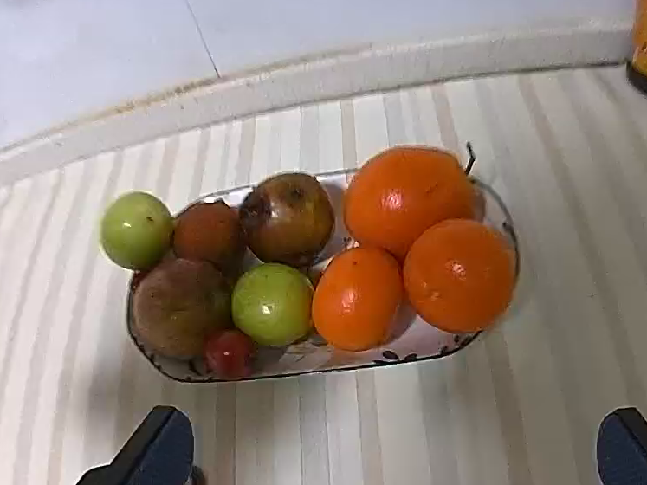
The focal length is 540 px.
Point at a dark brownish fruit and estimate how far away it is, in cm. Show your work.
Position in the image: (288, 213)
Endpoints: (270, 178), (306, 267)
Apparent span = √((306 − 270)² + (267 − 178)²) = 96 px
True span ≈ 6.2 cm
Distance = focal length × true span / apparent span = 540 × 6.2 / 96 = 34.9 cm
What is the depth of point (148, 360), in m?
0.360
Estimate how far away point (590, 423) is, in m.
0.298
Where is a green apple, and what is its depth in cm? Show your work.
Position in the image: (268, 295)
Endpoints: (271, 263), (271, 346)
Apparent span = 346 − 263 = 83 px
True span ≈ 4.9 cm
Distance = focal length × true span / apparent span = 540 × 4.9 / 83 = 31.9 cm
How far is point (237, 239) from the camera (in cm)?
35.9
